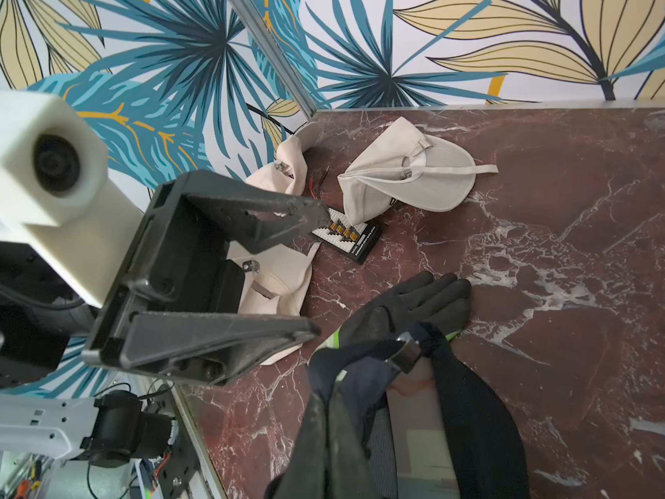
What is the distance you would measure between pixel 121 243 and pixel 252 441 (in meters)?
0.393

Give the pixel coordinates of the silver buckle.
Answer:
(406, 352)

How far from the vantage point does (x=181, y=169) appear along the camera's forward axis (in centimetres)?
67.4

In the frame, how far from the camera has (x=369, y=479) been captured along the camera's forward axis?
0.201 ft

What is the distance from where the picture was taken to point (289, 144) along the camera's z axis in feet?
1.767

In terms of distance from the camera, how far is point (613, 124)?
375 millimetres

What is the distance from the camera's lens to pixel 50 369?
190 mm

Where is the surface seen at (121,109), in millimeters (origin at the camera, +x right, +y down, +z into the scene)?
(-439, -272, 564)

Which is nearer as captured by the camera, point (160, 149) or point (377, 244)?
point (377, 244)

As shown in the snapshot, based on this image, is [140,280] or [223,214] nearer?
[140,280]

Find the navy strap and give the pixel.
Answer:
(346, 358)

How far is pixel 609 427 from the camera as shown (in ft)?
0.846

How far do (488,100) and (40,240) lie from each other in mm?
623

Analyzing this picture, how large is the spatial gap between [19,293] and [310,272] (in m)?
0.389

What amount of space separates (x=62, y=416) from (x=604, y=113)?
2.684 ft

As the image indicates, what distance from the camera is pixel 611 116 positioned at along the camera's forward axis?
38.1cm

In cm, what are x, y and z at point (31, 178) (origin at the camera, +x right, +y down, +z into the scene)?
(-9.8, -2.2, 8.7)

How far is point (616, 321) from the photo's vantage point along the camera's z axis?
11.28 inches

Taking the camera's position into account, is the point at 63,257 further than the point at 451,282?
No
